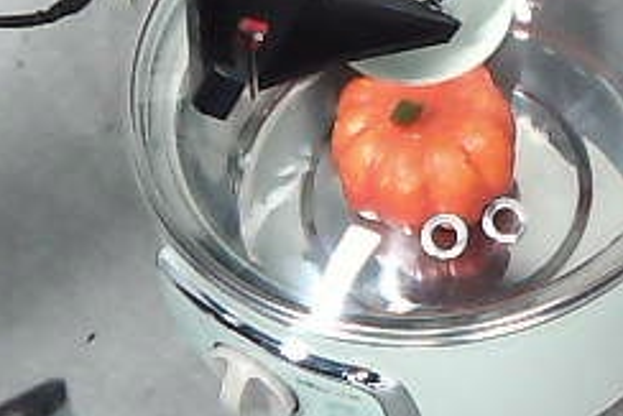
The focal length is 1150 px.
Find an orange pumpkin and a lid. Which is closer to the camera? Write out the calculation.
Orange pumpkin: pixel (420, 154), depth ≈ 46.8 cm
Lid: pixel (611, 67), depth ≈ 52.9 cm
Depths: 46.8 < 52.9
Closer: orange pumpkin
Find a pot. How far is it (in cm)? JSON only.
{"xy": [374, 345], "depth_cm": 39.4}
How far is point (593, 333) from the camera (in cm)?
41.9
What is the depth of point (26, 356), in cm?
54.7
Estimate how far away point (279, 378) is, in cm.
42.9
